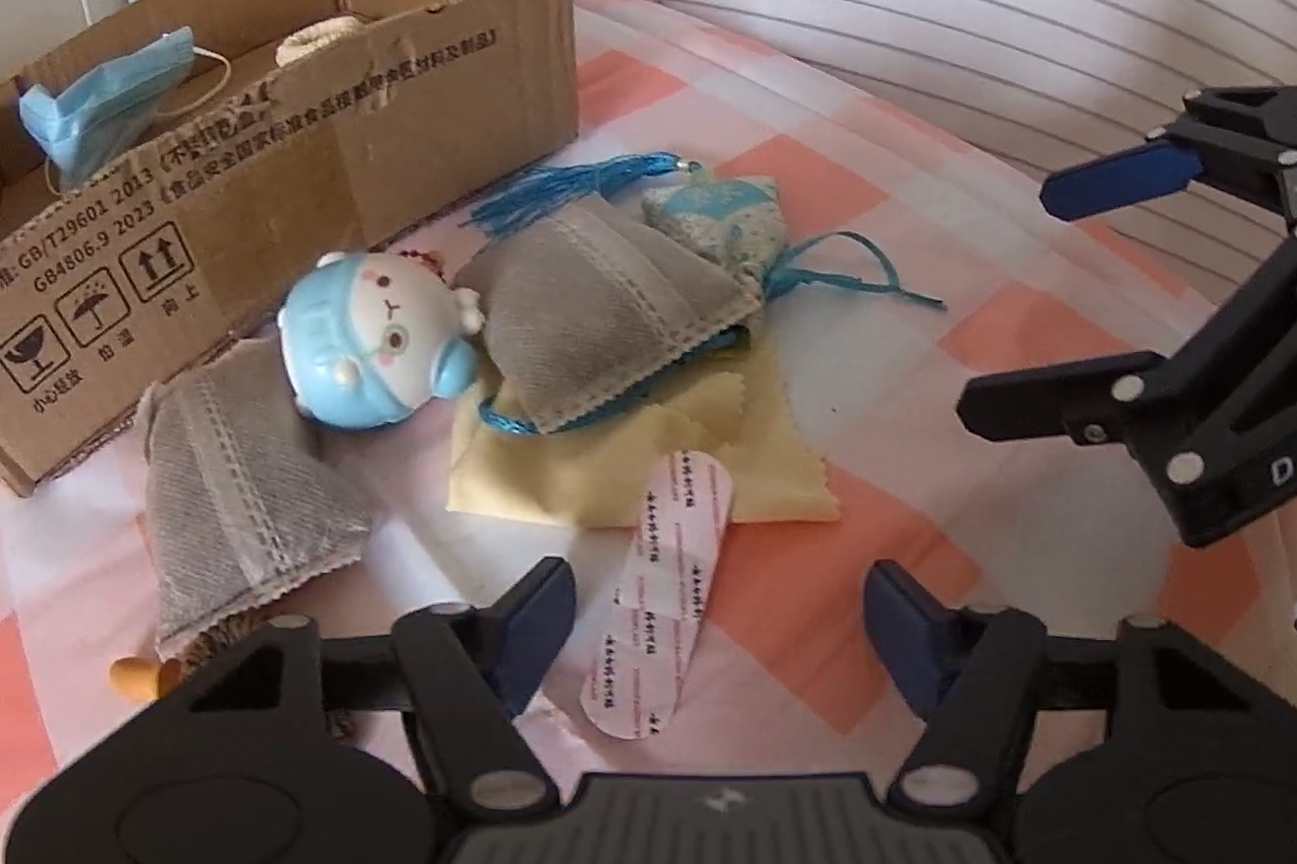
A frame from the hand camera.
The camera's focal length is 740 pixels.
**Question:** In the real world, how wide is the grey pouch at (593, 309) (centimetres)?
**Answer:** 6.1

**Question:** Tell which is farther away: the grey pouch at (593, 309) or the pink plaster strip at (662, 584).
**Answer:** grey pouch

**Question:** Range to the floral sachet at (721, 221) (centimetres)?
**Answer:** 21.8

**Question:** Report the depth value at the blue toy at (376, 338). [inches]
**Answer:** 6.4

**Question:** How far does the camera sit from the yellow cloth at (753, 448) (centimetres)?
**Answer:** 18.9

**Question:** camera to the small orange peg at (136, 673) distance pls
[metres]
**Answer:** 0.125

